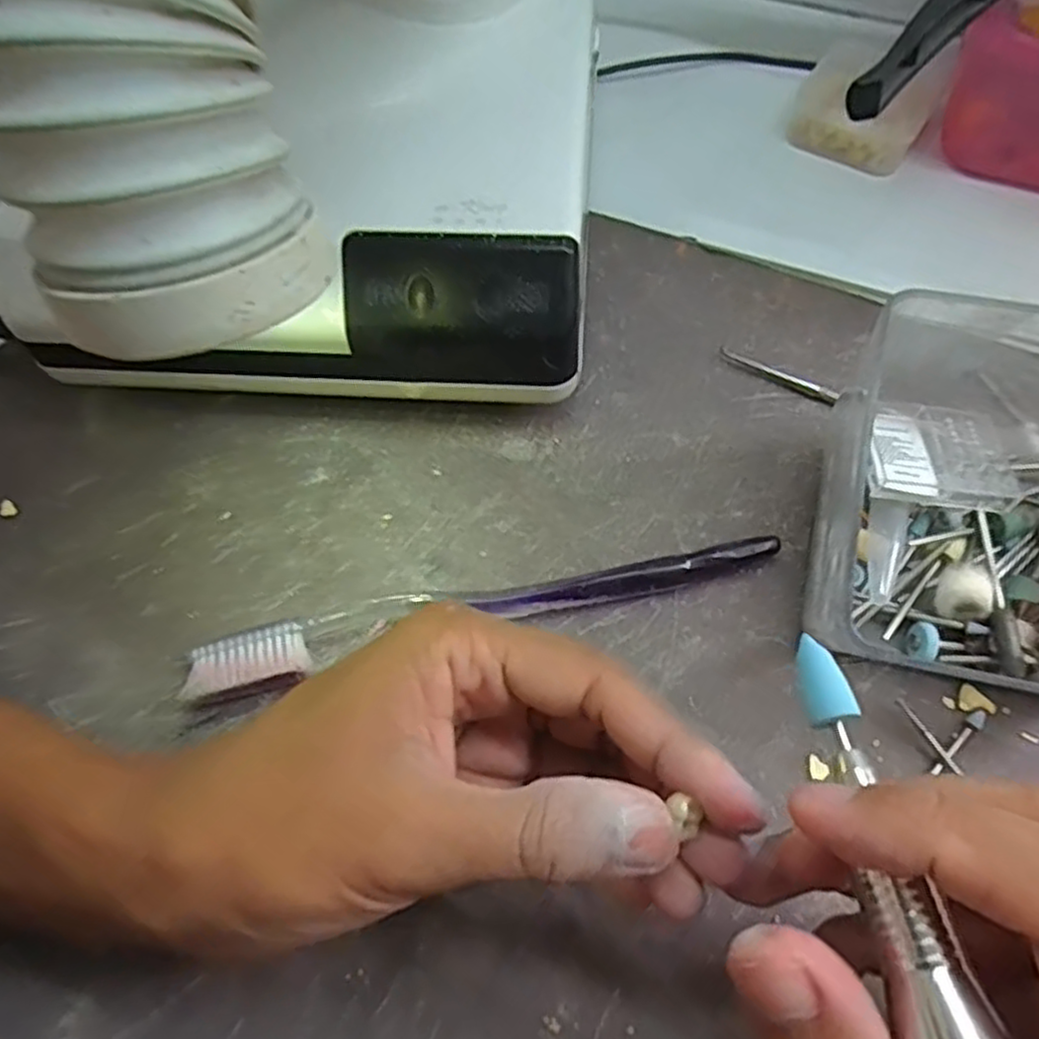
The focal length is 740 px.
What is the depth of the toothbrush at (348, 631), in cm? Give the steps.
Edges: (184, 684), (777, 536)
Real size across the view ~ 19.4 cm
Apparent size = sqrt((777 - 184)**2 + (684 - 536)**2) = 611 px
Distance = focal length * real size / apparent size = 740 * 19.4 / 611 = 23.5 cm
